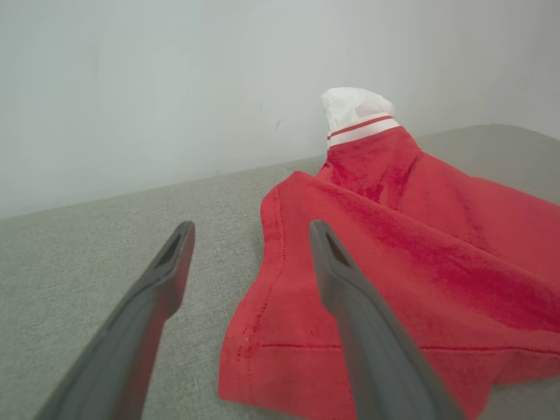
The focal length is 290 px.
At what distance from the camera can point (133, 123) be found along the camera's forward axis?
1.386ft

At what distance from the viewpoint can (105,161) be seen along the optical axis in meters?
0.431

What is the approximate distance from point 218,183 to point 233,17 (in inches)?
10.19

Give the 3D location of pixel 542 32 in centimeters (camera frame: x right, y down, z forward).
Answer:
(61.4, -41.5, 70.0)

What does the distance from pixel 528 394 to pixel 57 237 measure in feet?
1.236

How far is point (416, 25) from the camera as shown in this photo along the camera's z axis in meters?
0.552

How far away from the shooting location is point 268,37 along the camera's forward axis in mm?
448

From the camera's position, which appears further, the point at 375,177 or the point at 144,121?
the point at 144,121

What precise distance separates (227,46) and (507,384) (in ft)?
1.596

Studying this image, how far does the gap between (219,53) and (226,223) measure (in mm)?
298

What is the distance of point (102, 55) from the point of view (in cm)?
36.3

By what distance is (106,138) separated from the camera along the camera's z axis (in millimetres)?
415

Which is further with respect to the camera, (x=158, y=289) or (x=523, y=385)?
(x=523, y=385)

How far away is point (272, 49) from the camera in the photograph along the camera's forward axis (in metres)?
0.460

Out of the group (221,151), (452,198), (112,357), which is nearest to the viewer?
(112,357)

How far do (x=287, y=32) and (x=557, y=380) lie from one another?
1.651 ft

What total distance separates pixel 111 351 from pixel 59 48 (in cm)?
44.6

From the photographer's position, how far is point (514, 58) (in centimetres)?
70.5

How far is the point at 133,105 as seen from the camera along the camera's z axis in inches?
16.16

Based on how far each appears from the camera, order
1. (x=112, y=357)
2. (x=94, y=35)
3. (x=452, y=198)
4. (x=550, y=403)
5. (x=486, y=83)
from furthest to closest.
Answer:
(x=486, y=83), (x=94, y=35), (x=452, y=198), (x=550, y=403), (x=112, y=357)

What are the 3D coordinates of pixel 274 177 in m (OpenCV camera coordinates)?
(-0.007, -0.042, 0.363)

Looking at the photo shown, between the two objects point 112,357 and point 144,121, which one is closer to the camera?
point 112,357

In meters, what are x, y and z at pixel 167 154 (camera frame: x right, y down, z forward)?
(-0.192, -0.095, 0.471)
